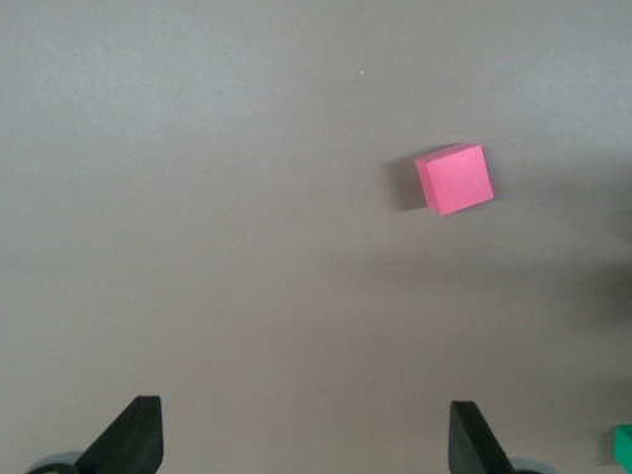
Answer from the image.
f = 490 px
- Could you estimate how far point (623, 197) is from the camera?
(1) 2.053 m (2) 0.571 m (3) 1.083 m (4) 3.892 m
- 2
- Tell me the distance from the viewpoint to point (496, 289).
(1) 0.370 m (2) 0.598 m
- 2
- I'd like the distance from the camera to point (295, 433).
(1) 0.331 m (2) 0.645 m (3) 0.087 m (4) 0.170 m
- 2
- Tell me how far into the scene point (266, 429) sits, measured from the camera.
(1) 0.644 m (2) 4.483 m (3) 1.229 m (4) 2.347 m
- 1
- Please report the distance between the lens and point (322, 328).
(1) 1.315 m (2) 0.283 m (3) 0.610 m (4) 0.131 m
- 3
- I'd like the distance from the camera to point (298, 209).
(1) 0.577 m (2) 1.175 m (3) 0.283 m
- 1
- Estimate the distance that separates point (415, 445) and point (298, 209).
(1) 0.178 m (2) 0.125 m (3) 0.252 m (4) 0.357 m
- 4
